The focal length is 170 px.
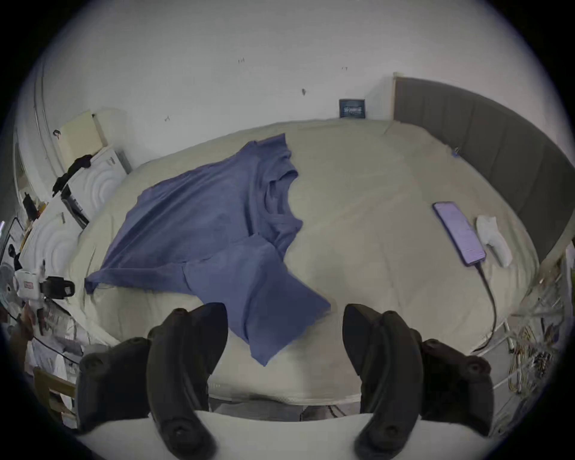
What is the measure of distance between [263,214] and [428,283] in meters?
0.315

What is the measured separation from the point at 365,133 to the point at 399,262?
2.023 ft

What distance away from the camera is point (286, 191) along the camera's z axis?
1.221 ft

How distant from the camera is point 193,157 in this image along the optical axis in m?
0.728

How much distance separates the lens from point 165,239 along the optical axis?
0.319 metres

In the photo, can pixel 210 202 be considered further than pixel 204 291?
Yes

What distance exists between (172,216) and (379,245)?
0.472m

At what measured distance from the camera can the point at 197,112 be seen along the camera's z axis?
2.846 ft

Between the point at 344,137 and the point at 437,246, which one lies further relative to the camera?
the point at 344,137

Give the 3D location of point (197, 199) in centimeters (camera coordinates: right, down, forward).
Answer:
(-24.1, -8.4, 40.9)

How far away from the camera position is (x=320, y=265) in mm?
252

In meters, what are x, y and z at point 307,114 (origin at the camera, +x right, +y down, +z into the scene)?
(0.129, -0.741, 0.919)

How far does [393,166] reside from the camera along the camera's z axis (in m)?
0.396

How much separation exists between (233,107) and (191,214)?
2.993 feet

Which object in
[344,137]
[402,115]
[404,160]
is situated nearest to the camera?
[404,160]

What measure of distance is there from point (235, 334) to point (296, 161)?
0.457m

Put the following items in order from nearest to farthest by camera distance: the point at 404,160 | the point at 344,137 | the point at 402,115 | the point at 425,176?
the point at 425,176, the point at 404,160, the point at 344,137, the point at 402,115

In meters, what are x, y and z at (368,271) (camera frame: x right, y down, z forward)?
(0.121, 0.061, 0.232)

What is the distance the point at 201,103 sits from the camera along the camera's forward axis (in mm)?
823

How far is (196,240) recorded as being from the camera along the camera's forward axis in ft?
1.016

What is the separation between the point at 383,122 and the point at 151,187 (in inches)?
46.52

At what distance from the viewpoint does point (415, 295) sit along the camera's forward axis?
19.1cm

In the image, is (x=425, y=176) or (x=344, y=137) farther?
(x=344, y=137)
